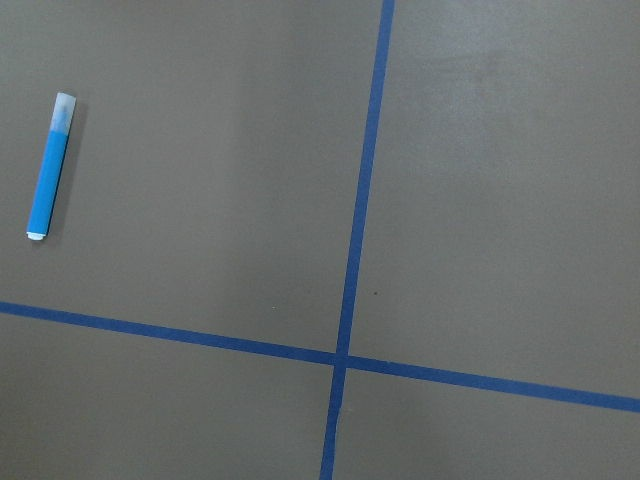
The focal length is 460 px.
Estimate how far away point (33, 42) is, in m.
0.436
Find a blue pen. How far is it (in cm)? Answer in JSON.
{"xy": [65, 102], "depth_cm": 41.4}
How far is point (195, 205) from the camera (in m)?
0.400
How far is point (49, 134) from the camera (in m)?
0.412
